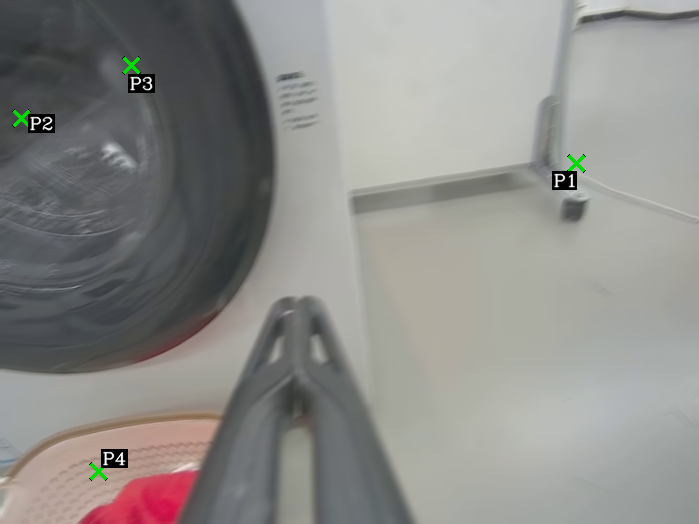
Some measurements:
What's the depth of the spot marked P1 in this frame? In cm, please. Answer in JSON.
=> {"answer_cm": 113.8}
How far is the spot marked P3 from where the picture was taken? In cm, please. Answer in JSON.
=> {"answer_cm": 30.2}
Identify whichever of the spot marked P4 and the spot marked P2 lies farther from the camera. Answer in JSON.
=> {"answer": "spot marked P4"}
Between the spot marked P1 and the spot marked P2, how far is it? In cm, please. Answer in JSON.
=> {"answer_cm": 119.5}
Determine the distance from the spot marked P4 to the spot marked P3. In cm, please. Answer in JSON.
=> {"answer_cm": 45.6}
